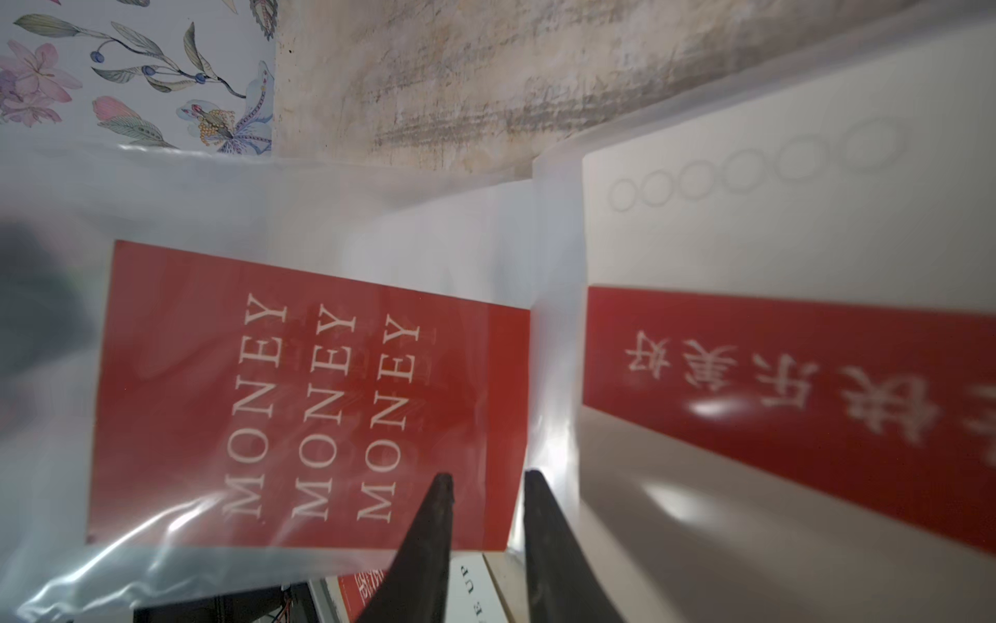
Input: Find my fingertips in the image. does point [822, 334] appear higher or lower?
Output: higher
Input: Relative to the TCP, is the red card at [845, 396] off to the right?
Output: yes
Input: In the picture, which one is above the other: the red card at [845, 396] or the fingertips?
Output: the red card at [845, 396]
